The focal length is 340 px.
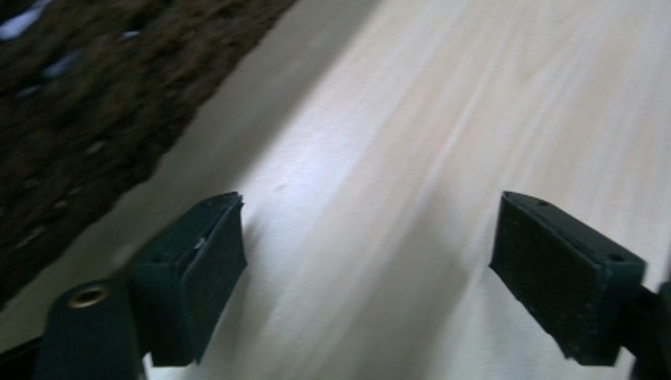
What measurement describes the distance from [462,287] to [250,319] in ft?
0.220

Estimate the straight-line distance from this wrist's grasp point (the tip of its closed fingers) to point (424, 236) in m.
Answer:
0.022

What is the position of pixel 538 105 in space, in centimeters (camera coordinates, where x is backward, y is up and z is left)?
(-13.8, 3.4, -8.2)

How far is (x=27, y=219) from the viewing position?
0.282ft

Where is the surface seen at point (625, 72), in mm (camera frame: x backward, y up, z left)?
(-148, 51, -126)

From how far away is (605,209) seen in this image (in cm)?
12.4

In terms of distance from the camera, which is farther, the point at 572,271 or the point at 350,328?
the point at 350,328

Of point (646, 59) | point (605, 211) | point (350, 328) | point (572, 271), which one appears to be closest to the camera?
point (572, 271)

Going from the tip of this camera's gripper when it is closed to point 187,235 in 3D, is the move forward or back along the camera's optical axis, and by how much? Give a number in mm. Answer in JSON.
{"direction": "back", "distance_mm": 43}

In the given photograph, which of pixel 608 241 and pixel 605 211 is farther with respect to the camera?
pixel 605 211

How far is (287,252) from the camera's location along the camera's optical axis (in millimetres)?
109

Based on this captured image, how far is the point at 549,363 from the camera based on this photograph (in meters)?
0.105

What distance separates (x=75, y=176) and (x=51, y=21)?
1.57 inches

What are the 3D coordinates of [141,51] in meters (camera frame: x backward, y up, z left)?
(-0.088, 0.036, 0.050)

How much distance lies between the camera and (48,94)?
0.074 m

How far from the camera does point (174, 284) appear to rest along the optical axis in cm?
6.1

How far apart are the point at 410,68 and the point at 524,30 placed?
0.195ft

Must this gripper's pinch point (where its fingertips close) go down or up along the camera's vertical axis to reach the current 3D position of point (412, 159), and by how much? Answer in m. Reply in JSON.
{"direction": "up", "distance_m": 0.019}

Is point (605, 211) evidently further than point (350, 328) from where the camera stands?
Yes

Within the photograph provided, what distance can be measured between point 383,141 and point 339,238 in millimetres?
40

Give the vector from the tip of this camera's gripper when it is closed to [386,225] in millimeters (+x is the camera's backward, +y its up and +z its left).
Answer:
(-2, -4, -8)

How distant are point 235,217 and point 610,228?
129mm

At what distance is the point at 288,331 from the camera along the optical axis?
101 mm

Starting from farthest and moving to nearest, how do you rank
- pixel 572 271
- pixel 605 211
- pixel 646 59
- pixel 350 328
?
pixel 646 59 → pixel 605 211 → pixel 350 328 → pixel 572 271

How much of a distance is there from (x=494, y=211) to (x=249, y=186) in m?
0.086

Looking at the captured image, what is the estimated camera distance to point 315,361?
0.099 metres

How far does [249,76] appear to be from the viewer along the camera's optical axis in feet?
0.426
